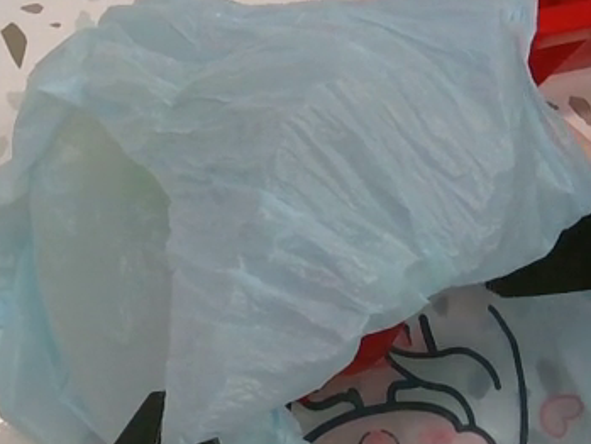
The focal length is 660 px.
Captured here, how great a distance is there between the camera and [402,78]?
12.0 centimetres

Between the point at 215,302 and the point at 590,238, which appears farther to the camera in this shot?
the point at 590,238

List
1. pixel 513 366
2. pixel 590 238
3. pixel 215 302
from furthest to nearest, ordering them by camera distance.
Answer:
pixel 513 366 → pixel 590 238 → pixel 215 302

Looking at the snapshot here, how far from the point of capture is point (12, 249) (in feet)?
0.93

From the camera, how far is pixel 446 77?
123 mm

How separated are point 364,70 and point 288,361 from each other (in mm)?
52

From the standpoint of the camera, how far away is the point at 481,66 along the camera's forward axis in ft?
0.41

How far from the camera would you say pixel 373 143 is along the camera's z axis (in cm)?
11.3

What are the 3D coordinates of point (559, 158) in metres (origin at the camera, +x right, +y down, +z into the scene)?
(0.049, -0.011, 0.133)

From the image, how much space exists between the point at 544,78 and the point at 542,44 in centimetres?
6.7

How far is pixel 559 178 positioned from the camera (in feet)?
0.43

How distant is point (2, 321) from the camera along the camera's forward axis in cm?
27.9

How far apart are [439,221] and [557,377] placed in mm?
262

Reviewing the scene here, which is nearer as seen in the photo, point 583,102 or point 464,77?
point 464,77

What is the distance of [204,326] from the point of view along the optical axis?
0.344 feet

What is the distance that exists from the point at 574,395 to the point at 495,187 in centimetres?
25.6

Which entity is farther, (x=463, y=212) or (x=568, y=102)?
(x=568, y=102)

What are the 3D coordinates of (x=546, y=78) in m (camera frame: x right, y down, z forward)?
(0.135, -0.077, 0.389)

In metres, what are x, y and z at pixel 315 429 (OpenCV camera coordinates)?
(0.009, 0.096, 0.302)

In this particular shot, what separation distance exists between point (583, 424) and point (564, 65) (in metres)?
0.20

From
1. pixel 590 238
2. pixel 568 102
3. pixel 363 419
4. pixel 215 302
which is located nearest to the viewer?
pixel 215 302

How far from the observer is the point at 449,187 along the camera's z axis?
118mm

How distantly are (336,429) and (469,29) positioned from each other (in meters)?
0.22
